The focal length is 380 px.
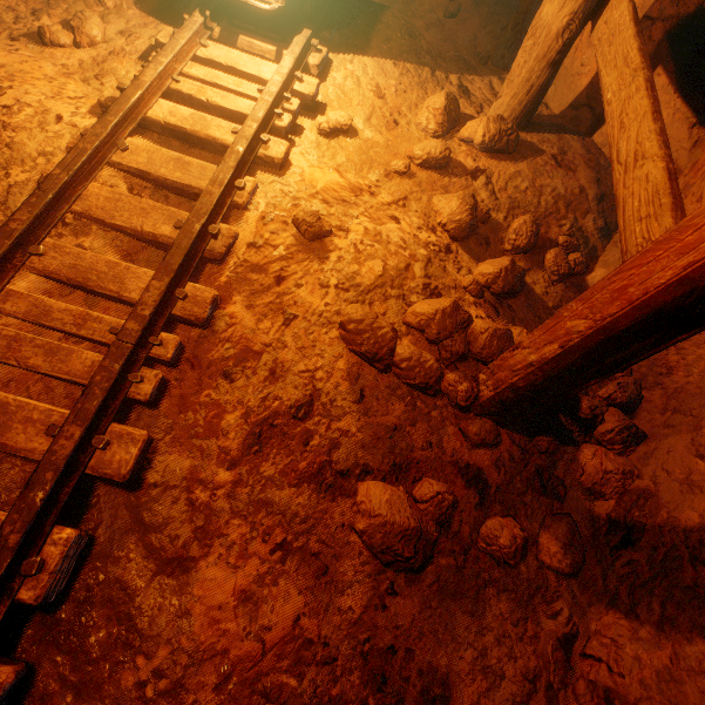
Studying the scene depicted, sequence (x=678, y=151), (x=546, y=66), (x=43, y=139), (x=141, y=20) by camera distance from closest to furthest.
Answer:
(x=43, y=139) → (x=678, y=151) → (x=546, y=66) → (x=141, y=20)

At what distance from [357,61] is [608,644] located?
4.11m

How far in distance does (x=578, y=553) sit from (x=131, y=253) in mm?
2656

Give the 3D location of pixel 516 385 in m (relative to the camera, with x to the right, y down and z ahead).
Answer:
(0.70, 0.14, 1.60)

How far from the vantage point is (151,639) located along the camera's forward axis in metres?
1.41

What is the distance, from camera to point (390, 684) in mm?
1490

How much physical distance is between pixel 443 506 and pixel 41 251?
2252 millimetres

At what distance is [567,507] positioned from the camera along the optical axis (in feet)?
6.22

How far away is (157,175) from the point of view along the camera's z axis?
218 centimetres

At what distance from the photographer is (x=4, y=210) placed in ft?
6.14

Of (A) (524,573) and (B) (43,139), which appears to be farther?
(B) (43,139)

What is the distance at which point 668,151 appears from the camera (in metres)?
1.57

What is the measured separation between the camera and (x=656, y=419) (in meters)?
2.06

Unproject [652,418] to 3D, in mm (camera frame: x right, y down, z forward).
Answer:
(1684, 370, 2105)

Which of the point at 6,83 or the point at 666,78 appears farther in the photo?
the point at 666,78

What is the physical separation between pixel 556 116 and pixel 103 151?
12.0 feet

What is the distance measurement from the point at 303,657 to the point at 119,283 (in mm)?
1860

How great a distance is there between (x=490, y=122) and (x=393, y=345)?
2116 millimetres

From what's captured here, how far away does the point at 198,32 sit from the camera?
2762 millimetres

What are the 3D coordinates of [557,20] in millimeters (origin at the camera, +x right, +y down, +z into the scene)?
(1365, -2207, 2520)

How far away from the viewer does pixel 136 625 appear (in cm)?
142

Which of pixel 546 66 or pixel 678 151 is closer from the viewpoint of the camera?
pixel 678 151

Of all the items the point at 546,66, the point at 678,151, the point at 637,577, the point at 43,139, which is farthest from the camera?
the point at 546,66
